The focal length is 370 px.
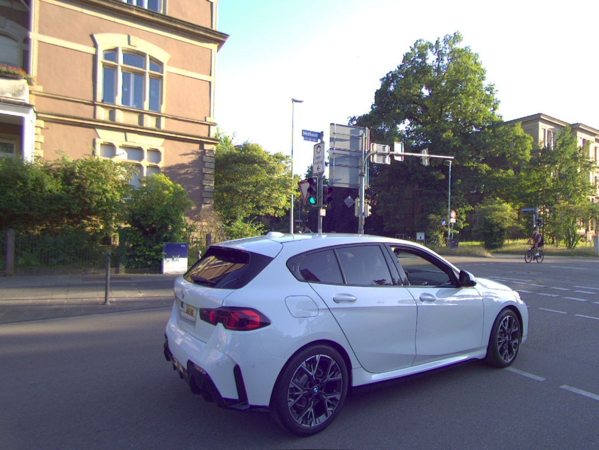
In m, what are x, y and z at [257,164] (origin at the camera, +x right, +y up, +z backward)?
(-2.05, 2.89, -18.49)

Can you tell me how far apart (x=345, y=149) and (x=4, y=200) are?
43.1 feet

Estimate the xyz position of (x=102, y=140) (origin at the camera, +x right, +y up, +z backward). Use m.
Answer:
(-8.50, 3.50, -16.25)

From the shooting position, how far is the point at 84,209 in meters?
15.1

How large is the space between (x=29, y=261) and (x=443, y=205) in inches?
1544

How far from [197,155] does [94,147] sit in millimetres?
4326

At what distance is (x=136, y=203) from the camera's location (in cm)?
1220

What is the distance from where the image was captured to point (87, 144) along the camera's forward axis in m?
13.5

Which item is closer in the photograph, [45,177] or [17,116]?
[45,177]

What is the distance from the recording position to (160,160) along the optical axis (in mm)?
17398

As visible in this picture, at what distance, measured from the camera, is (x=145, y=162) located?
56.3ft

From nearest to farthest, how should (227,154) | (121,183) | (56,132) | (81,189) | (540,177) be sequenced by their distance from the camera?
1. (81,189)
2. (121,183)
3. (56,132)
4. (227,154)
5. (540,177)

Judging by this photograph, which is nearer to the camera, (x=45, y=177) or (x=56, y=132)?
(x=45, y=177)

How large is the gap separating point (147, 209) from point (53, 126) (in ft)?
22.2

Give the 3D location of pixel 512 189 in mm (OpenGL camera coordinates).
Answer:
(23627, 3823, -40013)

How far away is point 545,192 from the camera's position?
3539 cm

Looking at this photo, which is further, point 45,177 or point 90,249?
point 90,249

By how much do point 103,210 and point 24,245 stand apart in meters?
2.70

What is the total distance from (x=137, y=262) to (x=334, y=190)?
48403 mm

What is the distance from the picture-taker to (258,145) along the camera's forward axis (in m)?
19.1

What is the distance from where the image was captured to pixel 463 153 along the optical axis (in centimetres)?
4108

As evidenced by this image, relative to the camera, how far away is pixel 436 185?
44.7 m

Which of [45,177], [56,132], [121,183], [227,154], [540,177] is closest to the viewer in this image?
[45,177]
